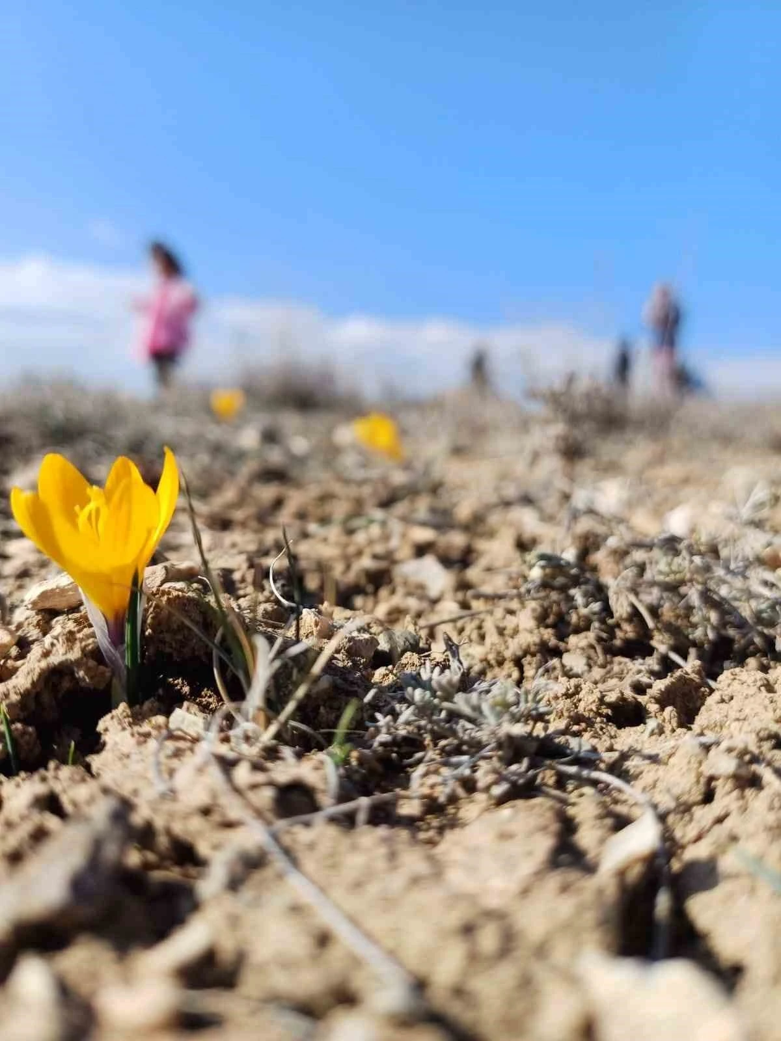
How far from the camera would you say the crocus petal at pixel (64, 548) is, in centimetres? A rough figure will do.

25 cm

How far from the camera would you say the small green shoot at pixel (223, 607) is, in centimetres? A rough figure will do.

27 cm

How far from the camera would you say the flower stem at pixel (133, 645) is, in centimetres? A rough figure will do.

26 cm

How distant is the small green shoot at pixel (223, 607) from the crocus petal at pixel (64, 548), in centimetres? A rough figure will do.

4 cm

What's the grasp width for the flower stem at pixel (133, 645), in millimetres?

3 mm

